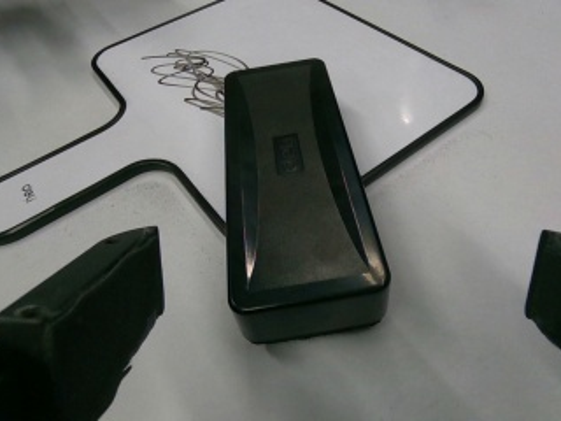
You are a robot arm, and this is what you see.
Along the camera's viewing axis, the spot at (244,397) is 127 mm out.
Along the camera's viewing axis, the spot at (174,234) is 171 mm out.
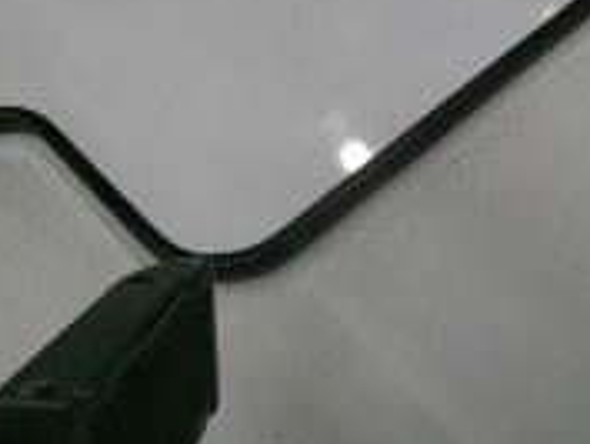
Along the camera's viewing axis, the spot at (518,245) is 131 mm out.
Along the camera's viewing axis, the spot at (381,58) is 162 mm out.
